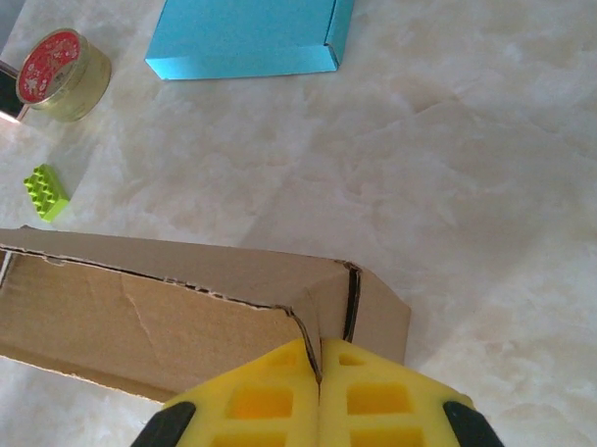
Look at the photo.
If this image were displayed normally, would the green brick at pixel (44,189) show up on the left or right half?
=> left
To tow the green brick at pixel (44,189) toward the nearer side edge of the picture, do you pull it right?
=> no
